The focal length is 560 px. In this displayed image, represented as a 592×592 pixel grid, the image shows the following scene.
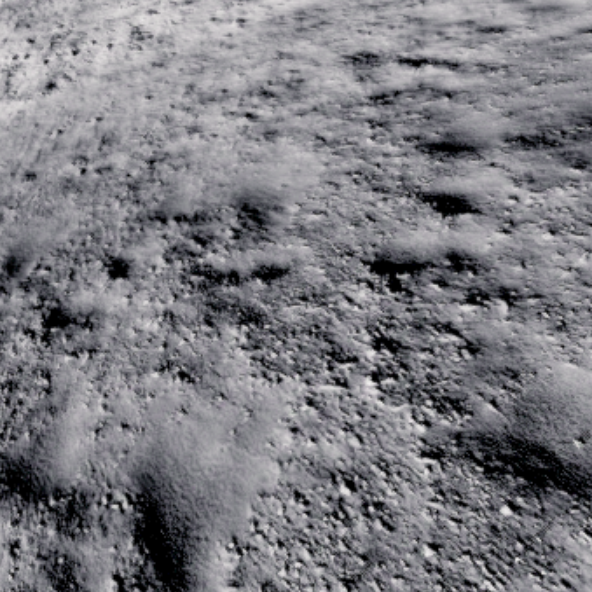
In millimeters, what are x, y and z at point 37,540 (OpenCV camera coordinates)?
(-2049, 1892, 4441)

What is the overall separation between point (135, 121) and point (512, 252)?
896 cm

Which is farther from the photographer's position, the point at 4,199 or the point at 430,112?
the point at 4,199

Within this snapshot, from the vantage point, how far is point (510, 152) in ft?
20.9

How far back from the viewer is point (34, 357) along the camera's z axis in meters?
6.27

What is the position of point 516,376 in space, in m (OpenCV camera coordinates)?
(1.50, 0.51, 4.32)

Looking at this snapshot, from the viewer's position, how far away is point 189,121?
10491mm

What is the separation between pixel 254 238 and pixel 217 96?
18.1 ft

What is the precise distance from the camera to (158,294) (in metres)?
6.44

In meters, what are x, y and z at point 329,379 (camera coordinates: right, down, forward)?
(0.23, 0.64, 4.78)

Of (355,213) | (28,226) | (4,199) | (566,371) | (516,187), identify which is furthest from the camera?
(4,199)

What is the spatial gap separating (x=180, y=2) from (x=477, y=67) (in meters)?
12.7

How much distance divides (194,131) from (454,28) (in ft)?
15.8

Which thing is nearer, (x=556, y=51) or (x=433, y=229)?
(x=433, y=229)

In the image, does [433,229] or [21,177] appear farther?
[21,177]

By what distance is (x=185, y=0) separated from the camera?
1703cm

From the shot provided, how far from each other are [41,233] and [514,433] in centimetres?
769

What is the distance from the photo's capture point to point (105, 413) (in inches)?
207

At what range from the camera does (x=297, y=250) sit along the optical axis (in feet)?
20.5

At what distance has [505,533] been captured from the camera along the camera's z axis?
3607 mm

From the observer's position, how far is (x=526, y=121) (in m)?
6.74

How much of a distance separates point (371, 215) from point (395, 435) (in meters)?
2.78

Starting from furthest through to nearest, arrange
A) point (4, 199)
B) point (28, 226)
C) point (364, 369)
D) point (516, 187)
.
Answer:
point (4, 199)
point (28, 226)
point (516, 187)
point (364, 369)
